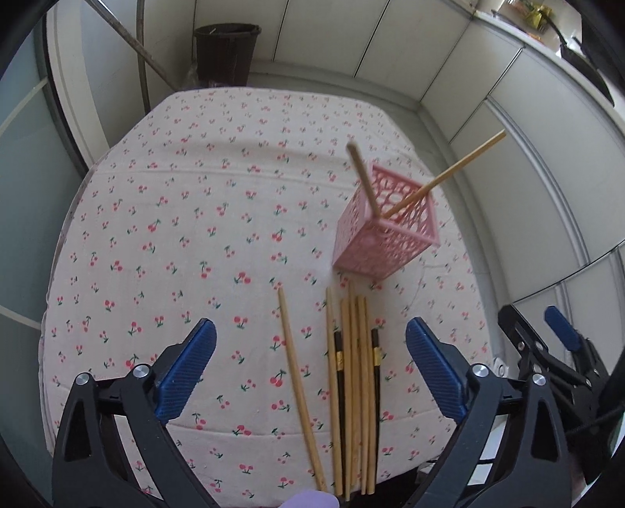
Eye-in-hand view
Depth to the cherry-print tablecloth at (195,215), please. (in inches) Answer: Maybe 10.2 inches.
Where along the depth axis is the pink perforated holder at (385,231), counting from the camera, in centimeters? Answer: I'd say 19.9 centimeters.
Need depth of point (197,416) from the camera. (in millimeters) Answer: About 172 millimeters.
